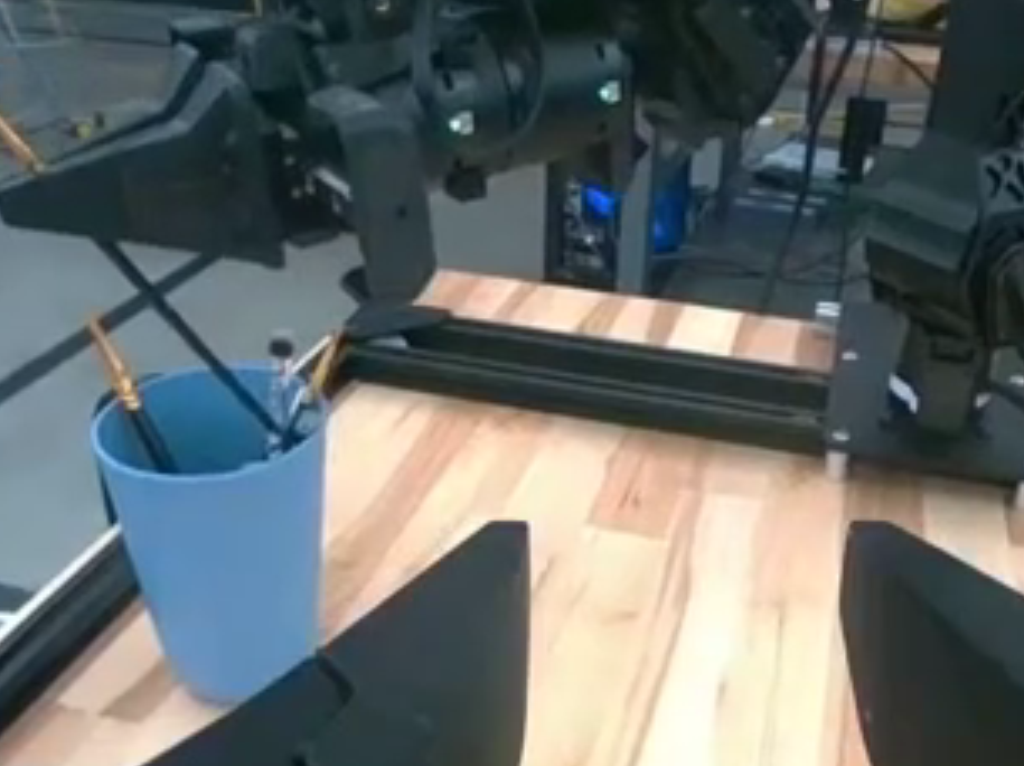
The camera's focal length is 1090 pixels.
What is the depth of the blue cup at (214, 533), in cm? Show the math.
True size ≈ 7.3 cm
Edges: (131, 561), (322, 497)
Apparent size = √((322 - 131)² + (561 - 497)²) = 201 px
Distance = focal length · true size / apparent size = 1090 · 7.3 / 201 = 39.6 cm
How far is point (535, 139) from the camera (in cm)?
38.0
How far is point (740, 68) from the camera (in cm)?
40.0
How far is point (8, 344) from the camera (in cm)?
251.5
